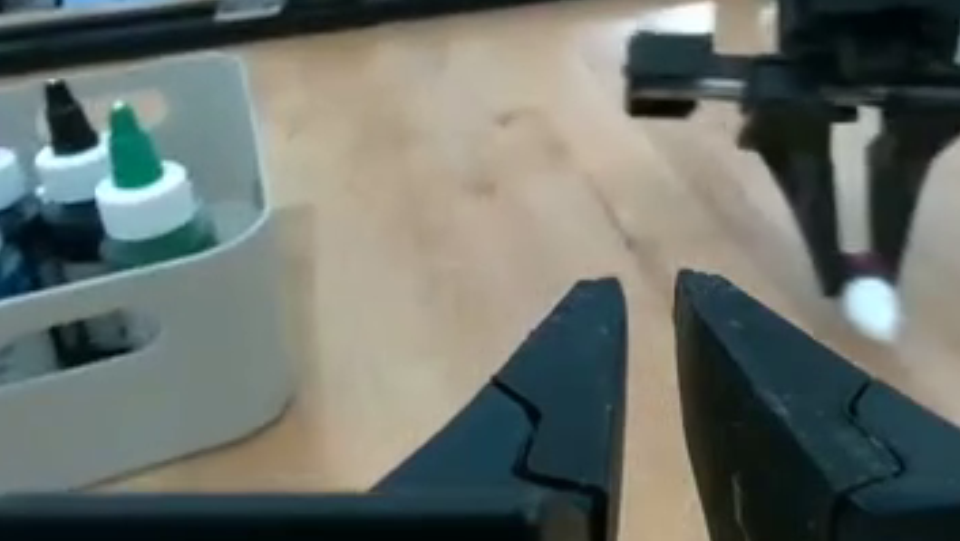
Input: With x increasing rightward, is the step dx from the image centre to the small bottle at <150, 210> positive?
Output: No
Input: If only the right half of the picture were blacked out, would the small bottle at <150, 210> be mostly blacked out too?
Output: No
